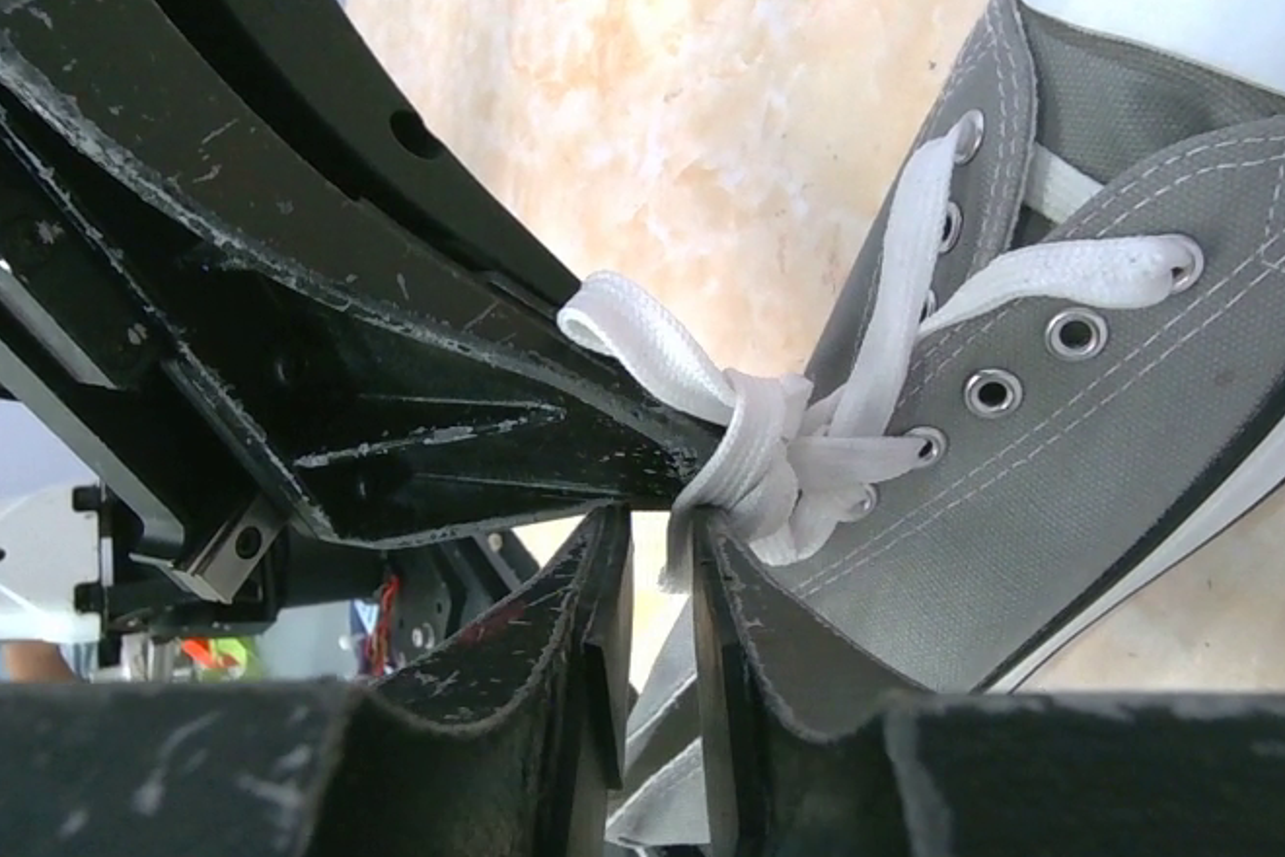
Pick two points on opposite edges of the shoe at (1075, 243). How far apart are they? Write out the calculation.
Physical span ≈ 9.0 cm
Opposite edges: (949, 78), (1266, 493)
Span in pixels = √((1266 − 949)² + (493 − 78)²) = 522 px
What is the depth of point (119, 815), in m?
0.03
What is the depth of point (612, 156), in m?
0.32
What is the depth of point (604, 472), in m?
0.15
